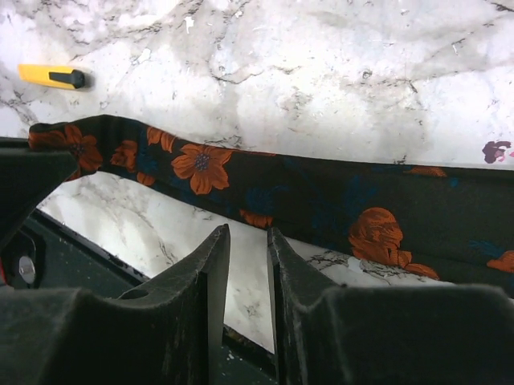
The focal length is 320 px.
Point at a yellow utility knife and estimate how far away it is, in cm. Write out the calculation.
Position in the image: (52, 75)
Edge pixels: (51, 87), (52, 66)
Apparent size = sqrt((52 - 51)^2 + (87 - 66)^2) = 21 px
True size: about 1.6 cm
Distance from the camera = focal length * true size / apparent size = 320 * 1.6 / 21 = 24.4 cm
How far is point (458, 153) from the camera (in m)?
0.127
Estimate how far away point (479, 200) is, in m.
0.116
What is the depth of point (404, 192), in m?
0.129
